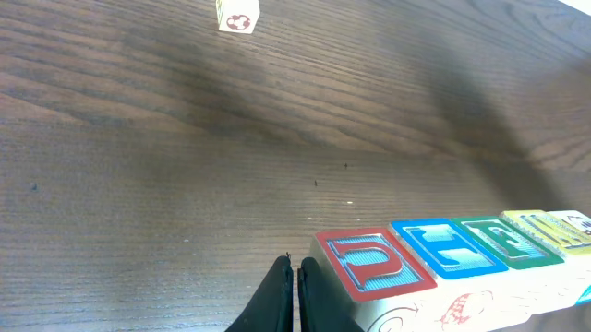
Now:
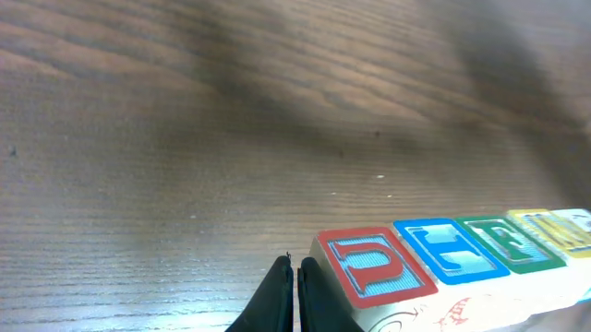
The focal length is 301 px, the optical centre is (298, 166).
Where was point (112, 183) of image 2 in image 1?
[117, 212]
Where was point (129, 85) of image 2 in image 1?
[134, 129]
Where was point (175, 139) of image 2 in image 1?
[172, 174]
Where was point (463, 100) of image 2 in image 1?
[419, 135]
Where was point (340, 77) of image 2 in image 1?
[312, 119]
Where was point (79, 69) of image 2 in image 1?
[93, 117]
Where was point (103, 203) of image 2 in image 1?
[109, 229]
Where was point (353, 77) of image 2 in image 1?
[323, 118]
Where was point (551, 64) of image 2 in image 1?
[494, 103]
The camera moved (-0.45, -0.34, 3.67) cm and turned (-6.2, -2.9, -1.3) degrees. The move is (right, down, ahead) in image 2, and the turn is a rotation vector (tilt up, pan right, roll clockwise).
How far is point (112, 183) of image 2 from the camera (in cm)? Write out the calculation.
Same point in image 1: (117, 212)
Lens distortion: small
Corrected for the turn = (117, 212) rotated by (6.2, 2.9, 1.3) degrees = (138, 174)
Shift in x = 138 - 112 = 26 px
Pixels from centre = 138 - 298 = -160 px
Depth = (focal length * move right - pixels from centre * move ahead) / shift = (301 * (-0.45) - (-160) * 3.67) / 26 = (-135.45 - (-587.2)) / 26 = 451.75 / 26 = 17.4 cm
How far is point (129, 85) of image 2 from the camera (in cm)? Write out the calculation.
Same point in image 1: (134, 129)
Lens distortion: small
Corrected for the turn = (134, 129) rotated by (6.2, 2.9, 1.3) degrees = (151, 93)
Shift in x = 151 - 129 = 22 px
Pixels from centre = 151 - 298 = -147 px
Depth = (focal length * move right - pixels from centre * move ahead) / shift = (301 * (-0.45) - (-147) * 3.67) / 22 = (-135.45 - (-539.49)) / 22 = 404.04 / 22 = 18.4 cm
